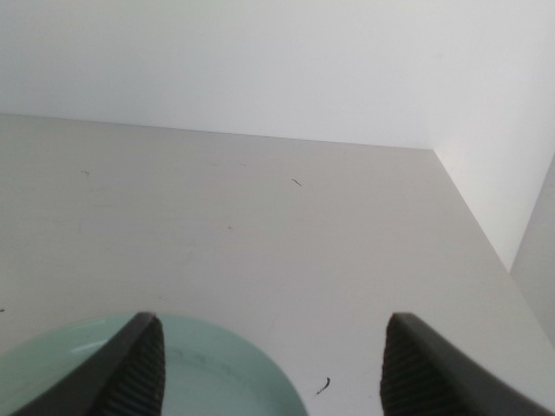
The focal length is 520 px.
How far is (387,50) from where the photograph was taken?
22.43 inches

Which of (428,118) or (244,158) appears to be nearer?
(244,158)

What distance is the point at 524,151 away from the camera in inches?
24.87

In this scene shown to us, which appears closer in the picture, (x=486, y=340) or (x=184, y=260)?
(x=486, y=340)

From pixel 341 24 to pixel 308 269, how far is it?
0.28 meters

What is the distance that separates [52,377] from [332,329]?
178mm

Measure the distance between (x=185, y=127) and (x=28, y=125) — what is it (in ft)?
0.59

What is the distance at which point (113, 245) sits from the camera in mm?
415

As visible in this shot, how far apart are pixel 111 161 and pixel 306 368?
12.59 inches

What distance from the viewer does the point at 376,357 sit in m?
0.34

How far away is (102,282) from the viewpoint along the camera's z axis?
377 millimetres

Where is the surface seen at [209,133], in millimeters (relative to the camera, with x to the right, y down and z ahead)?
(-80, -89, 618)

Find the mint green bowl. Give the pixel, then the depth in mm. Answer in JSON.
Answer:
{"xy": [207, 376], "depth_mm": 308}

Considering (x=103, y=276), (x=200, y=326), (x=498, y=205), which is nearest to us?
(x=200, y=326)

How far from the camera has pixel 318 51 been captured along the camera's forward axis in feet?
1.87

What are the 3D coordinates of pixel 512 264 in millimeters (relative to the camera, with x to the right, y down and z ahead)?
(309, 74, 710)

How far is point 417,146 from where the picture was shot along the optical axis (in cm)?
63.0

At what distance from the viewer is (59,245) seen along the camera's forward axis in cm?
40.8
